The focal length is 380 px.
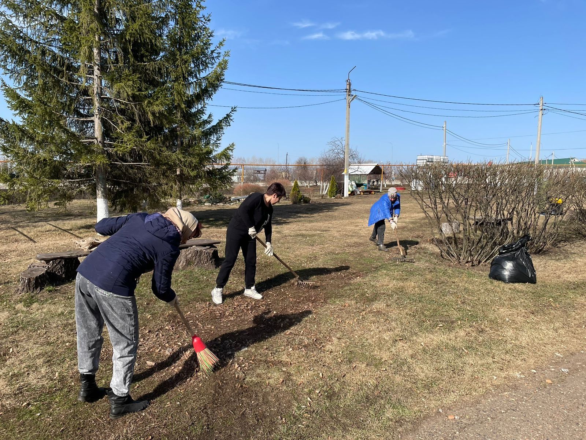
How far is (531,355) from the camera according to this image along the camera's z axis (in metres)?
3.71

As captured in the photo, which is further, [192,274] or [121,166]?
[121,166]

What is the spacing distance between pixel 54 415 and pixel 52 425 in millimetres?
123

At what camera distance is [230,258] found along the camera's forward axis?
4863mm

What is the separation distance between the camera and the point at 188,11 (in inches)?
418

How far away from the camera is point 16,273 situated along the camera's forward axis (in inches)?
241

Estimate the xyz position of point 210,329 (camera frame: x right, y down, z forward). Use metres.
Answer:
(-0.92, 1.21, 4.21)

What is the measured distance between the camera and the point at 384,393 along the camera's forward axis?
10.1 ft

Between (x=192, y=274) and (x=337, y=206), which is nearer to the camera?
(x=192, y=274)

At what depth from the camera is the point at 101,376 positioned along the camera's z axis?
322 centimetres

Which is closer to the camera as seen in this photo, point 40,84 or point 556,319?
point 556,319

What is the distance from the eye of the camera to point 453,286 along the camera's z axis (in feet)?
18.7

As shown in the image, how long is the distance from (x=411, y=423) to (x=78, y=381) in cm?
267

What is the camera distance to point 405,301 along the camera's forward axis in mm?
5102

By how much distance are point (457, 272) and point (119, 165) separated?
28.7 ft

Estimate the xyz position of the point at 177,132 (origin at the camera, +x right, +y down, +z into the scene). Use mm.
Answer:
(-3353, -2535, 11039)

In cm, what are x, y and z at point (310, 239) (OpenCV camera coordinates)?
(44, 49, 972)

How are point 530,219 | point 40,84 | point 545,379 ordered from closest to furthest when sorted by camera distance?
point 545,379 → point 530,219 → point 40,84

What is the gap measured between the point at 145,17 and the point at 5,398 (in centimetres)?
922

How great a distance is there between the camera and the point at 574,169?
8109 millimetres

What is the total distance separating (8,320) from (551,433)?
5331mm

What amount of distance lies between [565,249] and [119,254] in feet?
30.1

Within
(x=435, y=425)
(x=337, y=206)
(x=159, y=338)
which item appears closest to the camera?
(x=435, y=425)
